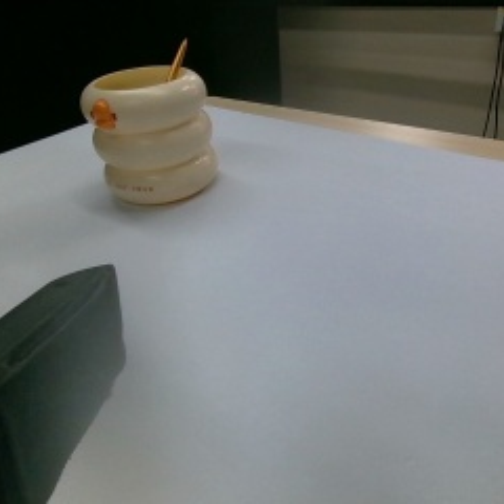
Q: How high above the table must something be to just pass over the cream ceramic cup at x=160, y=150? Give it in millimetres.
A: 61 mm
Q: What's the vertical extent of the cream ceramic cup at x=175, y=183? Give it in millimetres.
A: 30 mm
